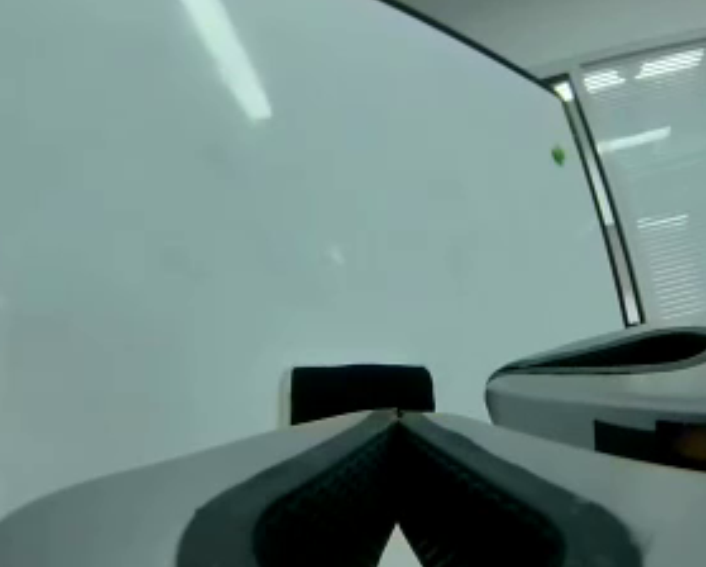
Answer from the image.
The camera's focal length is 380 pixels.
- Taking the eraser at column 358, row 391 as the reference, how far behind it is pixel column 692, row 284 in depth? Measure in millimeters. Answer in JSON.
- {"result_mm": 846}
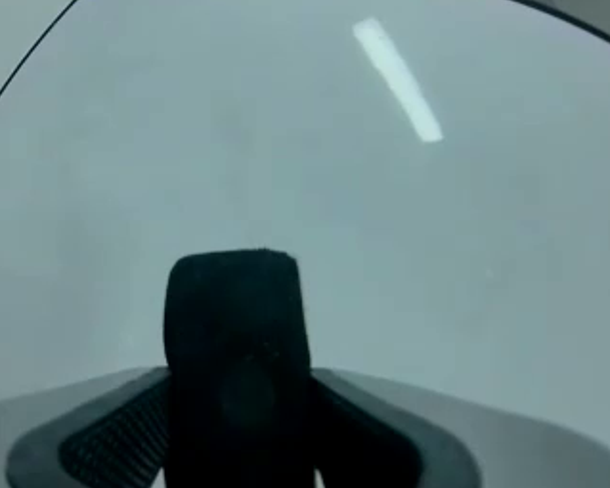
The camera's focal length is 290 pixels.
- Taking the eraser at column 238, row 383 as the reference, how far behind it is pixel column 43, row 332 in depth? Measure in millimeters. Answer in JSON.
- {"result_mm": 111}
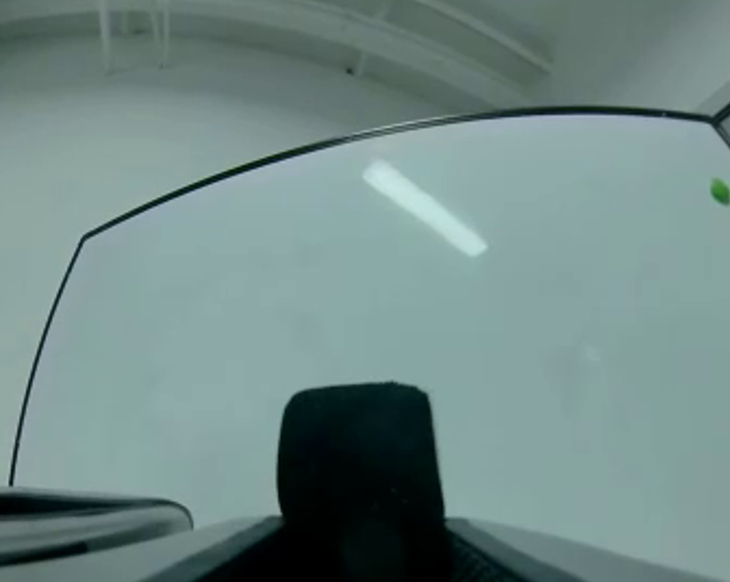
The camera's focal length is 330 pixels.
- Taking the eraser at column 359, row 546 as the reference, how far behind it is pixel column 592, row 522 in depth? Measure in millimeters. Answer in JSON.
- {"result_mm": 92}
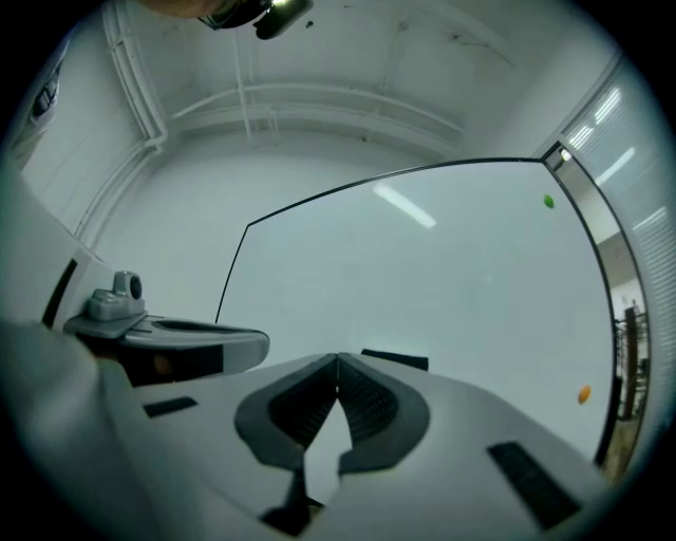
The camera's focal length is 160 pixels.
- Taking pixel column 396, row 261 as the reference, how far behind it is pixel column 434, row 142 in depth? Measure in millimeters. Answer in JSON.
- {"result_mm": 1057}
